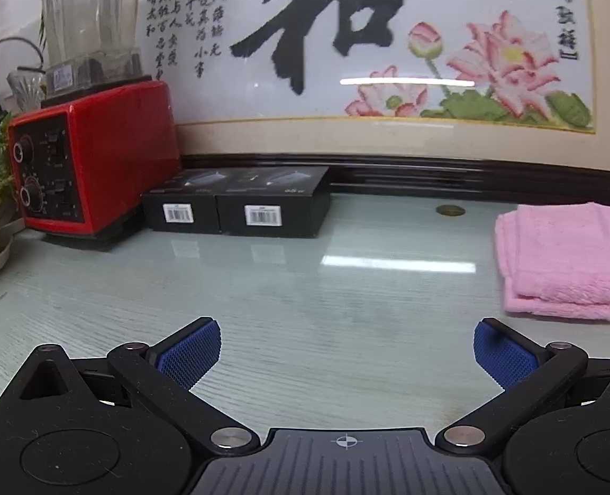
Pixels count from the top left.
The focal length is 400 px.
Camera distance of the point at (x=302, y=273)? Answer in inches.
13.3 in
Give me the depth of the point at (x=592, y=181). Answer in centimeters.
38.4 cm
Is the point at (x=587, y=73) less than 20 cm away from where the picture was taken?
nope
